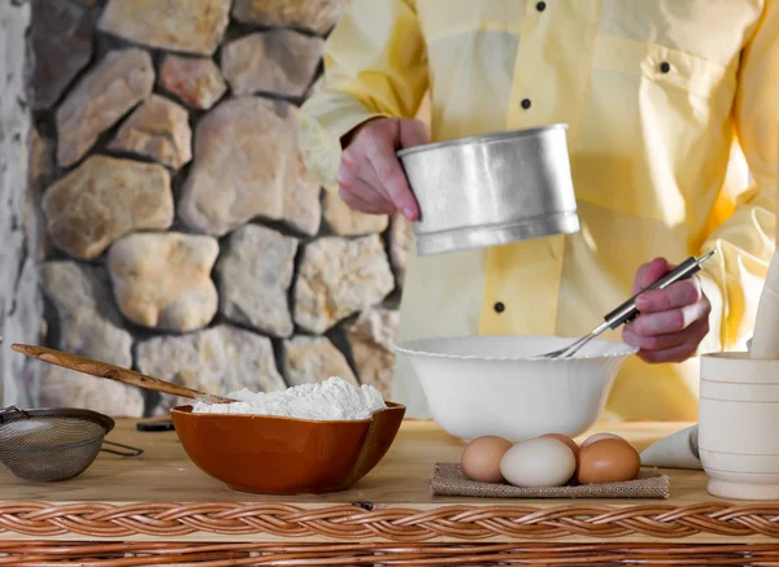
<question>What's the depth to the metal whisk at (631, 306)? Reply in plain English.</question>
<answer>It's 1.40 m away.</answer>
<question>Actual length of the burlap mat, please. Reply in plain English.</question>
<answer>0.18 m end to end.</answer>
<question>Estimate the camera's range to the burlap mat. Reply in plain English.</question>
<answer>About 1.14 m.</answer>
